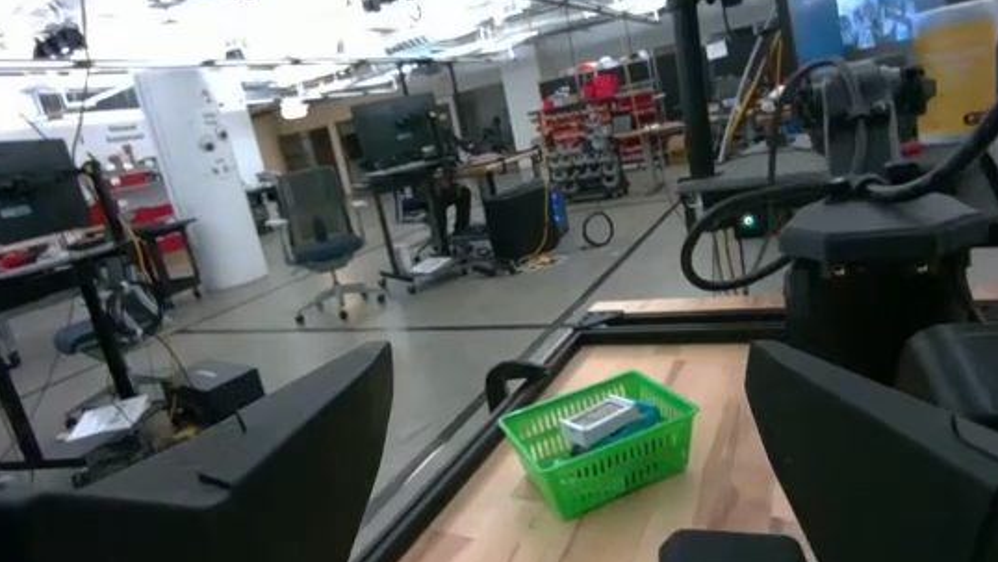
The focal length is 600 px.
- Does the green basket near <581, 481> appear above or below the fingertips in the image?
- below
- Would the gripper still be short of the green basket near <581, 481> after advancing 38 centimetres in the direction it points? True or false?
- false
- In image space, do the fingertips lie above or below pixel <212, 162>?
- below
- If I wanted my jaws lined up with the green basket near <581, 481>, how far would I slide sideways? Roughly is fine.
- 4 centimetres right
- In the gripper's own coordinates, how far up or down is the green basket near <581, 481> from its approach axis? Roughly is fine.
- 28 centimetres down
